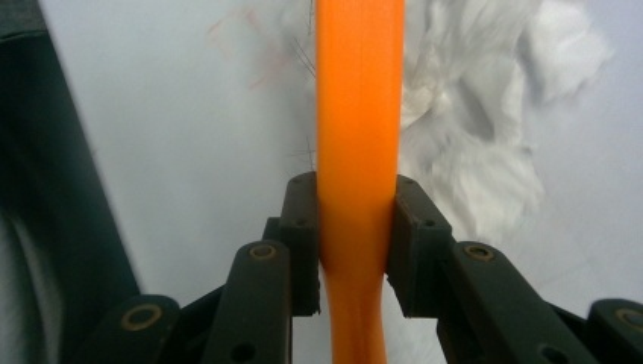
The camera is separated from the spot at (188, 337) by 6.3 cm.
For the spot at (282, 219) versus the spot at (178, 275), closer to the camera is the spot at (282, 219).
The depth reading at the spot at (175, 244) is 16.4 cm.
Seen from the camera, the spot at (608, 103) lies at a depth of 15.7 cm.
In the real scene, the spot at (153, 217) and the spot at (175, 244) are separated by 1.8 cm, point to point.
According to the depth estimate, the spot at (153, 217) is 16.7 cm from the camera.
